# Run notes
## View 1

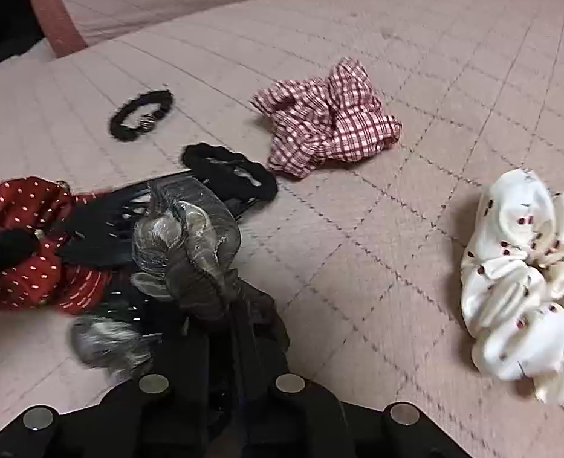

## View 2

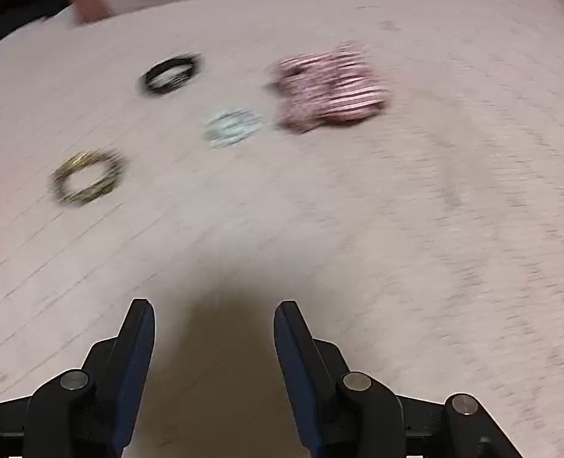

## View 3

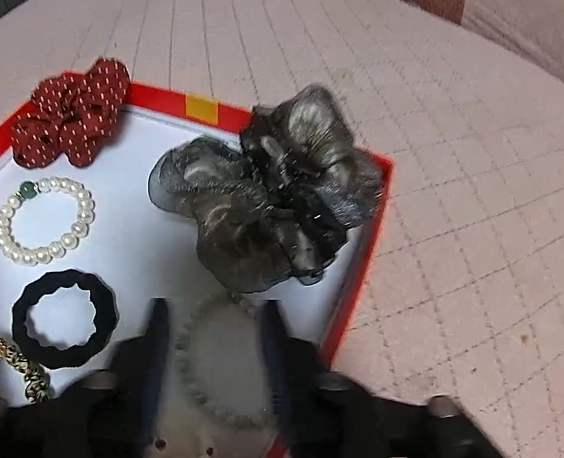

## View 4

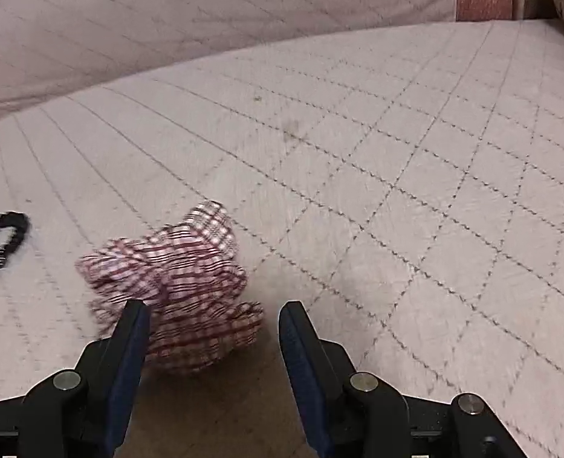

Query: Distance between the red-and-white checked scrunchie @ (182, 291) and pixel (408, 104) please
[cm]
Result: 19.9cm
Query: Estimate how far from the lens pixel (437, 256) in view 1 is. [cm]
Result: 17.4cm
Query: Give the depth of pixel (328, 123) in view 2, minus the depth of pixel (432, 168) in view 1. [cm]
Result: 6.4cm
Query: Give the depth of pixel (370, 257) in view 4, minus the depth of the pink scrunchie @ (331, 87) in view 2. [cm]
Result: -7.0cm
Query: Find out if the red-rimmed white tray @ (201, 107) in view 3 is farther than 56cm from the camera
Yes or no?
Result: No
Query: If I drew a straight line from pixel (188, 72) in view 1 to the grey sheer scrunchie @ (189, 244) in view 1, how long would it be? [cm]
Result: 24.8cm
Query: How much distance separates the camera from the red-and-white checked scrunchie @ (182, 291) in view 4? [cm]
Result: 14.5cm
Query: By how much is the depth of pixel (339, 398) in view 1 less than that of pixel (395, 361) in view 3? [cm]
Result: 2.8cm
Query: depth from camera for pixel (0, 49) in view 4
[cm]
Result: 32.8cm
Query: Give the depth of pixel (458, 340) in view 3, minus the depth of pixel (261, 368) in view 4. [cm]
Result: 3.0cm
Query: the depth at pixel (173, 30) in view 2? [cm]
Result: 38.8cm
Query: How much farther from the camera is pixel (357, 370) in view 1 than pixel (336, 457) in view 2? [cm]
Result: 8.4cm
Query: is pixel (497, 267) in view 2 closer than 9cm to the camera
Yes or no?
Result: No
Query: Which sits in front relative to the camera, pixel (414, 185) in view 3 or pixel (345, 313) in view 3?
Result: Pixel (345, 313) in view 3
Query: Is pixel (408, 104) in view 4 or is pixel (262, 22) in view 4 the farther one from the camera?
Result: Pixel (262, 22) in view 4
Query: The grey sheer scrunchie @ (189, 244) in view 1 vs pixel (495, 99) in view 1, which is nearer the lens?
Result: The grey sheer scrunchie @ (189, 244) in view 1
